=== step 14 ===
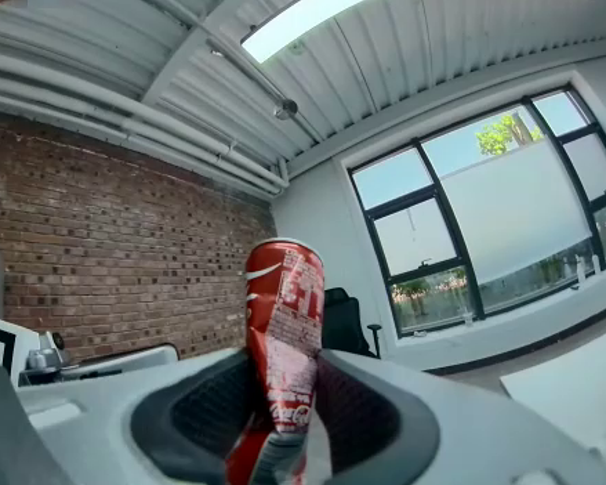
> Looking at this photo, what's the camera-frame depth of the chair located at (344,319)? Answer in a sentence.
The estimated depth of the chair located at (344,319) from the camera is 2.04m.
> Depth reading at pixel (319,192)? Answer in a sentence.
The distance between the lens and pixel (319,192) is 2.60m.
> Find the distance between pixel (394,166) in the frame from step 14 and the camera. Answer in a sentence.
Pixel (394,166) in the frame from step 14 has a depth from the camera of 2.45m.
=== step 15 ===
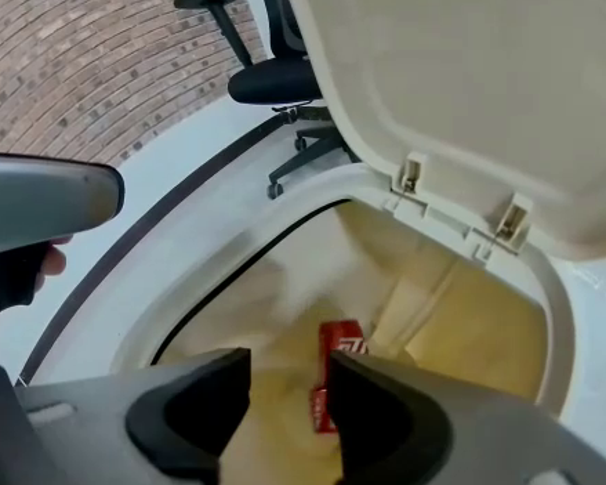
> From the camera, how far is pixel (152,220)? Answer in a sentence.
Pixel (152,220) is at a depth of 0.94m.
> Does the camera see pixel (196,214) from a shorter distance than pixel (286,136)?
Yes
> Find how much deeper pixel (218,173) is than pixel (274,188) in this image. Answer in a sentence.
Pixel (218,173) is farther from the camera than pixel (274,188) by 0.33m.
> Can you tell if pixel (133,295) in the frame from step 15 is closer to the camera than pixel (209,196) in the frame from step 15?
Yes
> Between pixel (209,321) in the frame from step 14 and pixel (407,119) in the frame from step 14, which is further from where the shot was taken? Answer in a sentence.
For pixel (407,119) in the frame from step 14 versus pixel (209,321) in the frame from step 14, the deeper object is pixel (407,119) in the frame from step 14.
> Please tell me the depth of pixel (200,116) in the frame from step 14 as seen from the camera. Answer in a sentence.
Measured from the camera, pixel (200,116) in the frame from step 14 is 1.69m away.
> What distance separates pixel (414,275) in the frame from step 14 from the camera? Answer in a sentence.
Seen from the camera, pixel (414,275) in the frame from step 14 lies at a depth of 2.20m.
